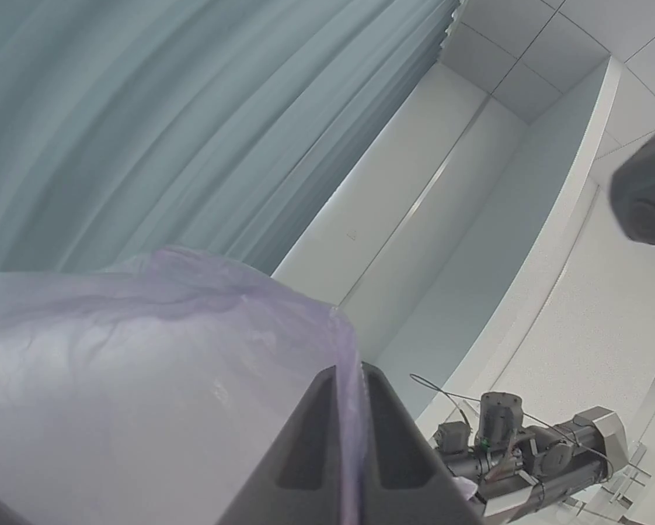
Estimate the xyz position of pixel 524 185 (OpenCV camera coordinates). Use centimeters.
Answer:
(121.7, -44.4, 160.6)

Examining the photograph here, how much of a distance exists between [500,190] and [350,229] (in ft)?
3.842

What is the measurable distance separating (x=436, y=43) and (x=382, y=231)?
4.871ft

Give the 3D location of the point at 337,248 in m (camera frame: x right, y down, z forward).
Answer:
(0.076, -0.100, 2.269)

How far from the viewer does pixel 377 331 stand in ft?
7.492

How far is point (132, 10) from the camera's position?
0.986 feet

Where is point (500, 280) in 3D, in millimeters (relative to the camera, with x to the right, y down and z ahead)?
(807, 106, 1305)

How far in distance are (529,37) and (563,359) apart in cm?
252.1

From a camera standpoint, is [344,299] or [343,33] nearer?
[343,33]

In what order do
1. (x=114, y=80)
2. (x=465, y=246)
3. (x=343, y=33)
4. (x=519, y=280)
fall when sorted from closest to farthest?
(x=114, y=80) → (x=343, y=33) → (x=519, y=280) → (x=465, y=246)

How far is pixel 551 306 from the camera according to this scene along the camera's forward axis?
2.130 meters

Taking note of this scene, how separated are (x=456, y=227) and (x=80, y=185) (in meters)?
2.286

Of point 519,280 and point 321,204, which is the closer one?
point 519,280

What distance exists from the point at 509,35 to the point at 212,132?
2.155m

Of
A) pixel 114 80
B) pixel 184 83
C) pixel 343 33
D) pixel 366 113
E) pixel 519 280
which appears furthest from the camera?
pixel 366 113

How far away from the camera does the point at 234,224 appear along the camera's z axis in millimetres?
1154

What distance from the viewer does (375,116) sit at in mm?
1724

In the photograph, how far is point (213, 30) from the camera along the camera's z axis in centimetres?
47.2

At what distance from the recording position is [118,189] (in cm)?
55.6

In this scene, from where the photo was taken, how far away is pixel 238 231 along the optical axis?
122.2cm

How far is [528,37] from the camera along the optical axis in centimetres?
142.5

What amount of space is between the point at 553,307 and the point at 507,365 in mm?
604

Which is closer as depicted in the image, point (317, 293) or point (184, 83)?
point (184, 83)
